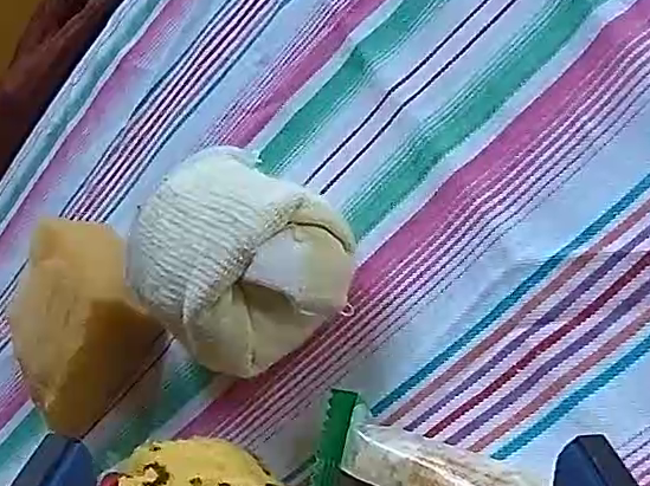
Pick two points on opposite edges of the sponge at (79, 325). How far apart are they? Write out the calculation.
Real span ≈ 7.6 cm
Edges: (37, 228), (114, 406)
Apparent span = √((114 − 37)² + (406 − 228)²) = 194 px
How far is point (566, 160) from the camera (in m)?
0.177
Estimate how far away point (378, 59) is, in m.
0.228
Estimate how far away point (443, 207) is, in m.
0.198
